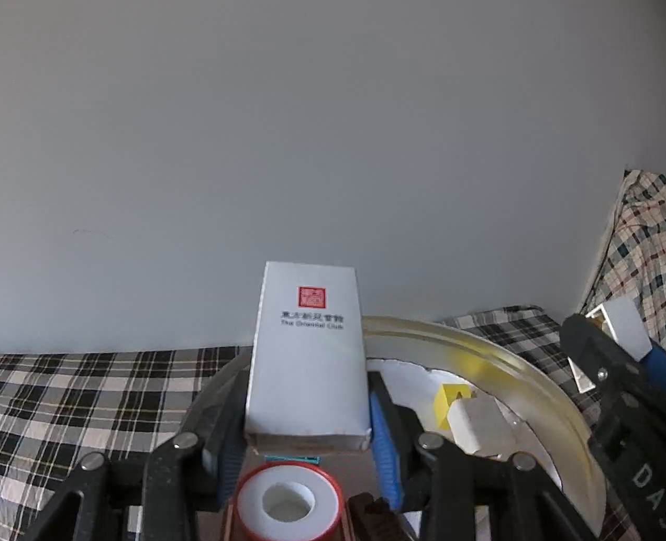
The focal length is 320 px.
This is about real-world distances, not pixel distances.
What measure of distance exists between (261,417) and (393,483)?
4.3 cm

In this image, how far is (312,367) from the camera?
101 mm

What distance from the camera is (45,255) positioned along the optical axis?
226 millimetres

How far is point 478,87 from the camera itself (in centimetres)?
29.1

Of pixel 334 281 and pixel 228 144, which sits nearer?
pixel 334 281

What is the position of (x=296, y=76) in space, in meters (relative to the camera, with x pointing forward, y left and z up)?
(0.245, 0.029, 0.172)

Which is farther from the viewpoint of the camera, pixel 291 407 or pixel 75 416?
pixel 75 416

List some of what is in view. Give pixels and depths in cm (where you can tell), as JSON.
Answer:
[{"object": "plain grey wall", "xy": [265, 124], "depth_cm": 25.5}, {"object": "red-and-white tape roll", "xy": [288, 507], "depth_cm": 12.7}, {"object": "round metal tin", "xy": [515, 359], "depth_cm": 22.5}, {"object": "red seal", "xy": [312, 297], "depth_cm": 12.3}, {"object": "black-and-white checked tablecloth", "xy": [2, 428]}]

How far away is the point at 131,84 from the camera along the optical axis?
0.203 m

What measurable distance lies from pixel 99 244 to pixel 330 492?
11.14 inches

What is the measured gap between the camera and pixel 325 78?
9.92 inches

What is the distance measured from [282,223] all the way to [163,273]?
12.3 centimetres

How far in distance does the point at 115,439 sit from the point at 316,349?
0.679 feet

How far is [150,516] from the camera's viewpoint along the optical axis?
0.133 ft

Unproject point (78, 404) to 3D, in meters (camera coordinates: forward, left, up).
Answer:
(0.202, 0.228, -0.116)

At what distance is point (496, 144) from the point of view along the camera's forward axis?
1.067 feet

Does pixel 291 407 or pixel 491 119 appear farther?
pixel 491 119

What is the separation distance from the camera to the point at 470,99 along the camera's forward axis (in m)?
0.295
